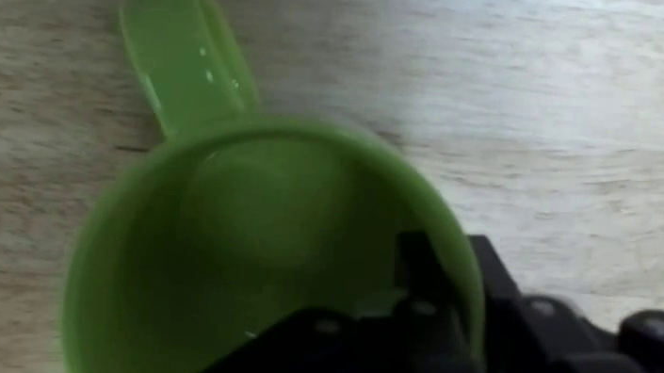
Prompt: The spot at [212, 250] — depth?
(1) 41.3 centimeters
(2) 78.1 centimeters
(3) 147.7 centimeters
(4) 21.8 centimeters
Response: 4

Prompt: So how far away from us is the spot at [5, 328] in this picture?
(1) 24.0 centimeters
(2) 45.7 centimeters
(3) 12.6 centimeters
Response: 1

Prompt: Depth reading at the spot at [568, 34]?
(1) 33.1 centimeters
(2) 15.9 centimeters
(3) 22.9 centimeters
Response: 3

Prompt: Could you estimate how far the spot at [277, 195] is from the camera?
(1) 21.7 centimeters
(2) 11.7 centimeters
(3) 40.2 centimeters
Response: 1

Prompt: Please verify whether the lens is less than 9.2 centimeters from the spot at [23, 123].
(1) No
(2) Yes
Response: 1

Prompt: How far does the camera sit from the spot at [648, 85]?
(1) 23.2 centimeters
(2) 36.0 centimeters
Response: 1

